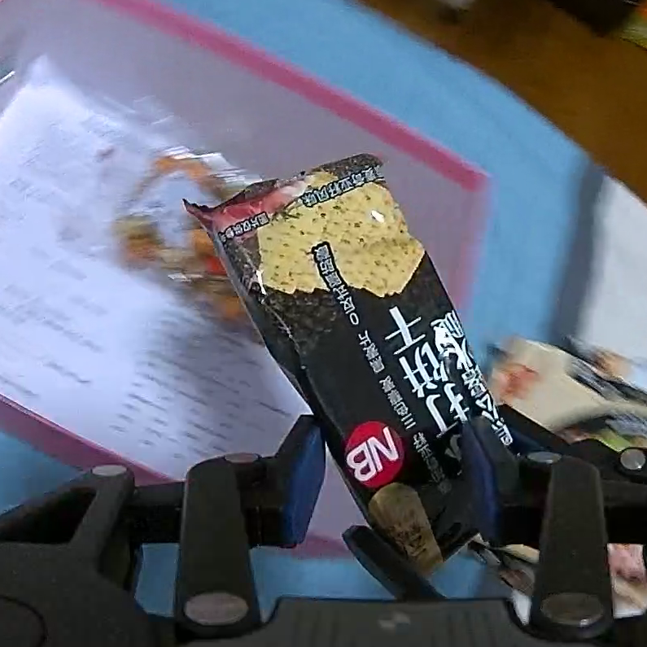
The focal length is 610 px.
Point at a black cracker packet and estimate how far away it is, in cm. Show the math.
Pixel: (348, 304)
Edge pixels: (299, 390), (450, 302)
Size in the image = √((450 - 299)² + (390 - 302)²) = 175 px
Real size ≈ 4.6 cm
Distance = focal length × real size / size in the image = 610 × 4.6 / 175 = 16.0 cm
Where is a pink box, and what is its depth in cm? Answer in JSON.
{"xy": [118, 43], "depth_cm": 27.4}
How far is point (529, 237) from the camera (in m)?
0.42
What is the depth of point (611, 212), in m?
0.46
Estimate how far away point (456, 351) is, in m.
0.16
